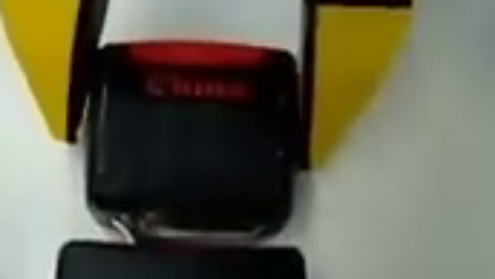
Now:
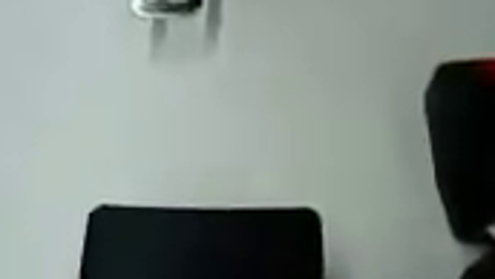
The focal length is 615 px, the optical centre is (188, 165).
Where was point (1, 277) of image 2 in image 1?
out of view
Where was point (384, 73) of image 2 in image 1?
hidden
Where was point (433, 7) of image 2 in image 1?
out of view
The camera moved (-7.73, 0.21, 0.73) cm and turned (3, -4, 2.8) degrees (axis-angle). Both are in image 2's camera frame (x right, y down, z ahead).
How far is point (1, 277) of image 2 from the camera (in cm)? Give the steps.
Same point in image 1: out of view, so can't triangulate
Depth: about 16.0 cm
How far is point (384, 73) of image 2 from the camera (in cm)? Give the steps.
Same point in image 1: hidden, so can't triangulate
Depth: about 18.1 cm
